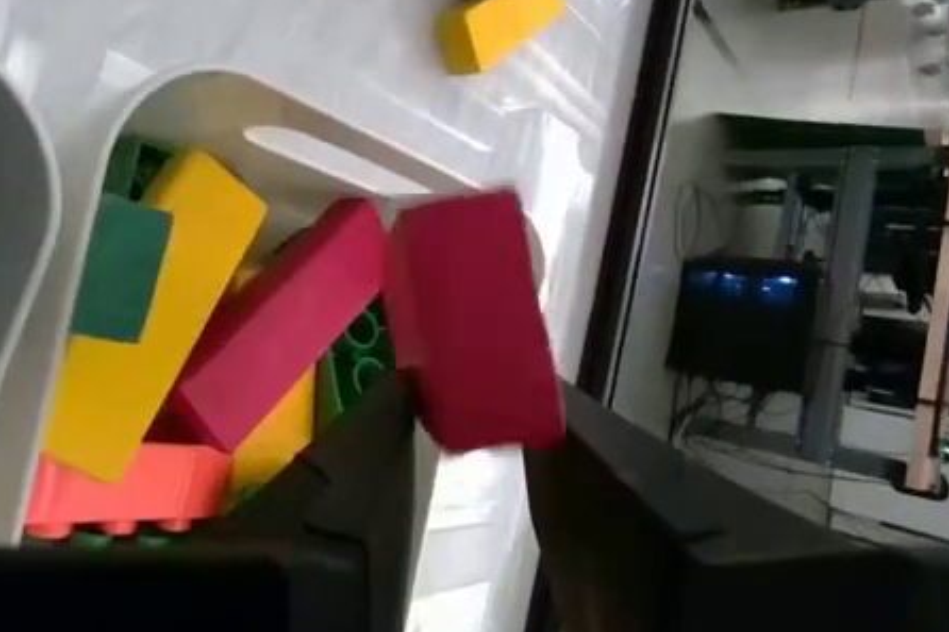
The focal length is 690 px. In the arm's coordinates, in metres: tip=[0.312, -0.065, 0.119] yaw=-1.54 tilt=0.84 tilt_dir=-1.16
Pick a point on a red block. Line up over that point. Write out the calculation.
Red block: pixel (475, 322)
Spot straight below the gripper: (201, 347)
Offset right in the image ≈ -0.019 m, ignoring height (the point only appears right of the landing spot because of the viewpoint)
Offset up in the image ≈ 0.017 m
Image right, in the arm's axes = (cos(yaw), sin(yaw)) = (cos(-1.54), sin(-1.54)) = (0.031, -1.000)
Image up, in the arm's axes = (-sin(yaw), cos(yaw)) = (1.000, 0.031)
Move = offset right × image right + offset up × image up = -0.019 × (0.031, -1.000) + 0.017 × (1.000, 0.031) = (0.016, 0.020) m
New position = tip + move = (0.312, -0.065) + (0.016, 0.020) = (0.328, -0.045) m
Length of the move = √(0.016² + 0.020²) = 0.026 m
Lined up already (within 0.02 m)? 0.026 ≥ 0.02, so no
